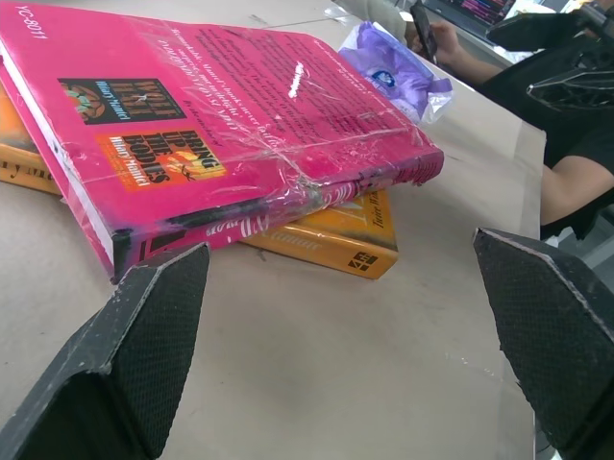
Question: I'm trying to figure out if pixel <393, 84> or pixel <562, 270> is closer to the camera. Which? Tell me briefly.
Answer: That would be pixel <562, 270>.

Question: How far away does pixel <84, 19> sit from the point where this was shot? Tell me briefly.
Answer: Approximately 7.8in.

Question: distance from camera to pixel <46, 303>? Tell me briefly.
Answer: About 5.5in from the camera.

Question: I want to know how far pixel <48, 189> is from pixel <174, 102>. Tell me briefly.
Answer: My estimate is 2.8in.

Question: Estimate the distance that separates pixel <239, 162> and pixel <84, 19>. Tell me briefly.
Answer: Somewhere around 4.8in.

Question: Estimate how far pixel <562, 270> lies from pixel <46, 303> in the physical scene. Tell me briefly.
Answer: Looks like 6.3in.

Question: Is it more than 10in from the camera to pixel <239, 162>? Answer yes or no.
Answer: No

